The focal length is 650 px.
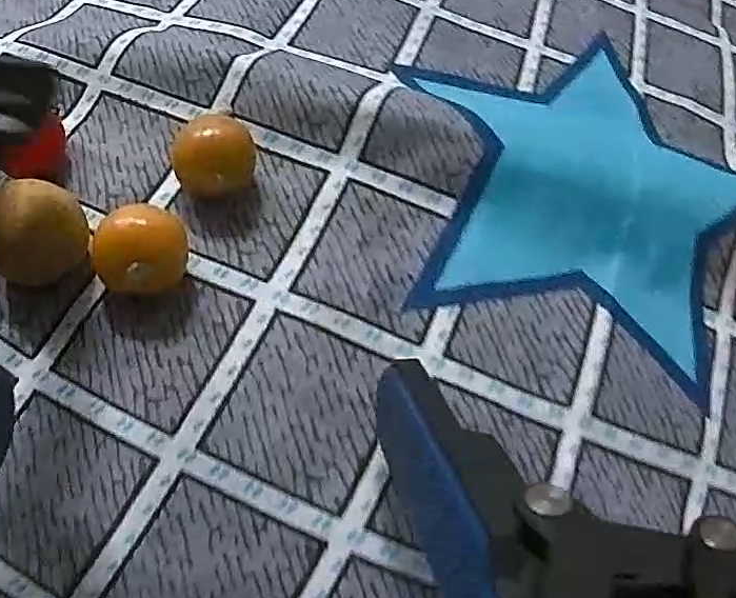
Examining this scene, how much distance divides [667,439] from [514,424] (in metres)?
0.042

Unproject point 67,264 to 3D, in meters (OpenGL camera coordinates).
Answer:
(-0.070, 0.007, -0.140)

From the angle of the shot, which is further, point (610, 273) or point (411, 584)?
point (610, 273)

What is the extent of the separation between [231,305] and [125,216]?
0.032 metres

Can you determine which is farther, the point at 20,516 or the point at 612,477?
the point at 612,477

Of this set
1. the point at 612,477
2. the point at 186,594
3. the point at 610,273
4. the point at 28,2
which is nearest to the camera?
the point at 186,594

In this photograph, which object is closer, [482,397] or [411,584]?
[411,584]

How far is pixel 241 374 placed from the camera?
0.462 feet

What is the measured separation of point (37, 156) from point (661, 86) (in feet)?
0.671

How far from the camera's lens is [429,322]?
15.3 centimetres

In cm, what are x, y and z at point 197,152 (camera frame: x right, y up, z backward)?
(-4.1, 3.6, -15.2)

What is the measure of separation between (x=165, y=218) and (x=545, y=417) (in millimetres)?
98

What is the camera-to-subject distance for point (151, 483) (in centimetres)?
12.7

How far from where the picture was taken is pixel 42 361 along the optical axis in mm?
135

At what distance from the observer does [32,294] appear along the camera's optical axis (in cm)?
14.2

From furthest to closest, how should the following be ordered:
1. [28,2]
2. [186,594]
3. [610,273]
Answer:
1. [28,2]
2. [610,273]
3. [186,594]

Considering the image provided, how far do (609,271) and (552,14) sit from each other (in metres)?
0.108

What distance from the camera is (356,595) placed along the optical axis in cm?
12.2

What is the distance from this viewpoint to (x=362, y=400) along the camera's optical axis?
0.142 m

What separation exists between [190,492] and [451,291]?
0.250ft

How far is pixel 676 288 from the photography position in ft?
0.545

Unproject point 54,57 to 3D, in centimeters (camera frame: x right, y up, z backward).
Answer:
(-9.5, 7.5, -17.3)

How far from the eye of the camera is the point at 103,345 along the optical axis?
0.457ft
